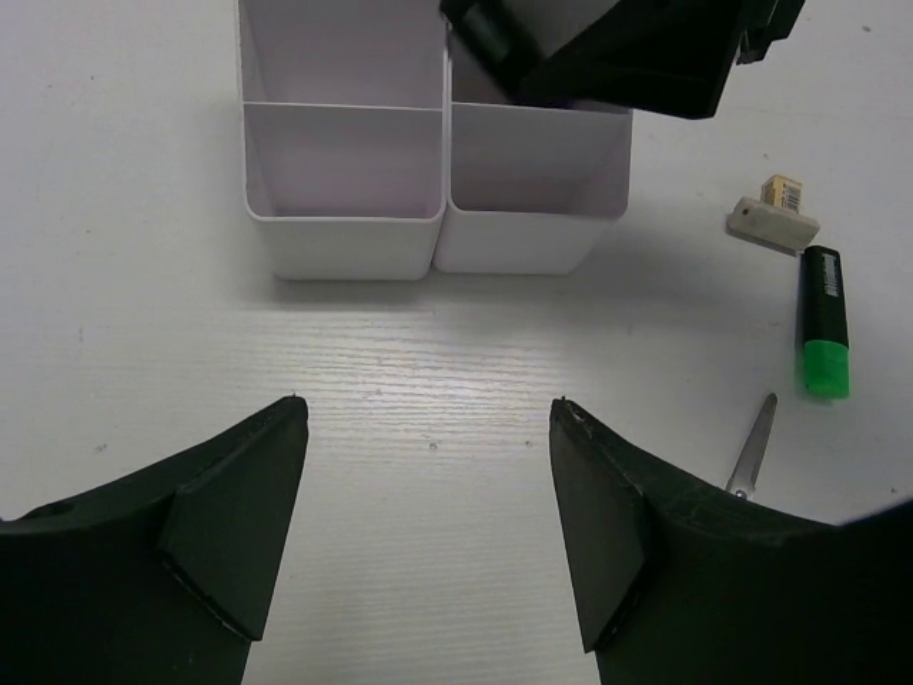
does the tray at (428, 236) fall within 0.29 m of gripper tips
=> yes
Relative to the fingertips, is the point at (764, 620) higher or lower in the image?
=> In the image, the point at (764, 620) appears lower than the fingertips.
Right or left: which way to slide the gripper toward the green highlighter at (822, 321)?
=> Confirmed: right.
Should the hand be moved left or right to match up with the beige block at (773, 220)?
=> Confirmed: right.
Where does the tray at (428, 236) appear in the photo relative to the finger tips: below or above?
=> In the photo, the tray at (428, 236) is above the finger tips.
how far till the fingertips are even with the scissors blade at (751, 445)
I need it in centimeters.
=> 8.5 cm along the approach axis.
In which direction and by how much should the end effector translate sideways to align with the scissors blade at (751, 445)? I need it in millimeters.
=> 187 mm to the right, roughly.
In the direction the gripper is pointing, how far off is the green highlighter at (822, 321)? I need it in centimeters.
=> About 15.6 cm.
